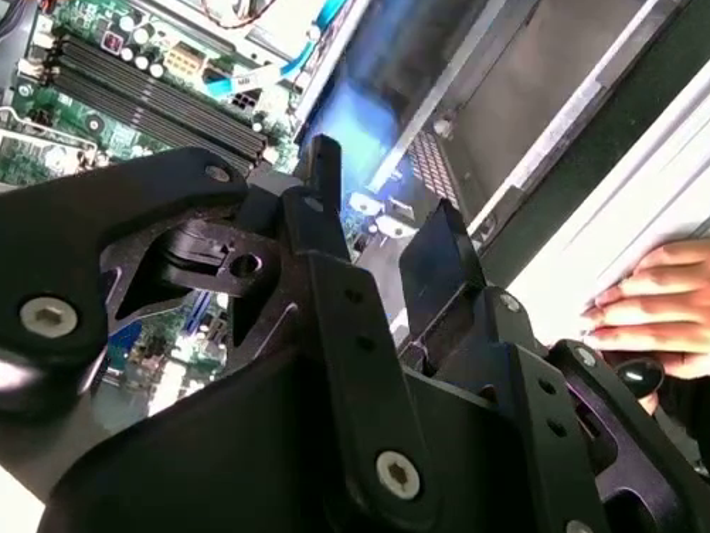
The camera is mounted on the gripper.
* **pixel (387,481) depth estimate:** 0.065 m
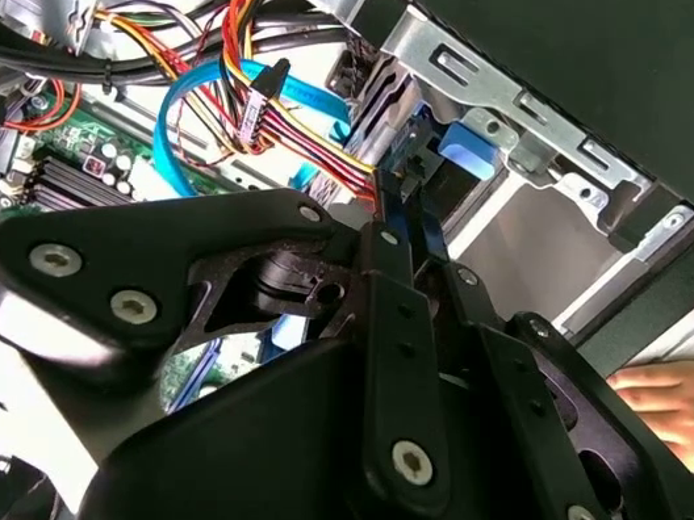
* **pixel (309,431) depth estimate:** 0.072 m
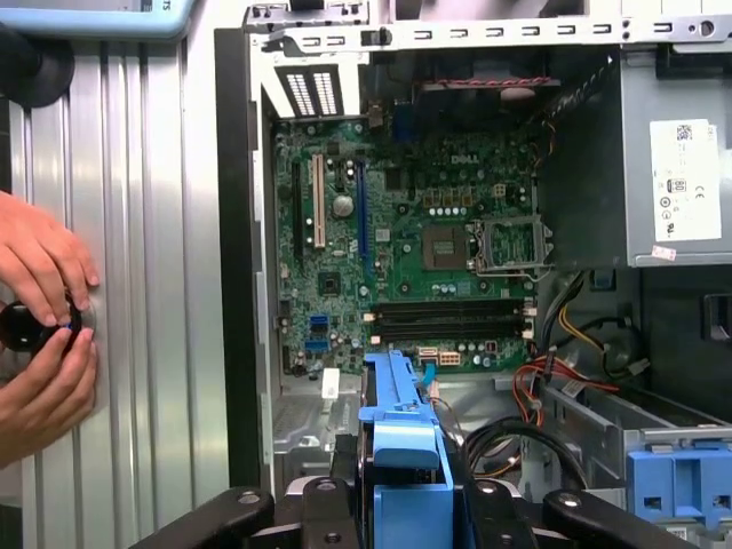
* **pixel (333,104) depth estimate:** 0.393 m
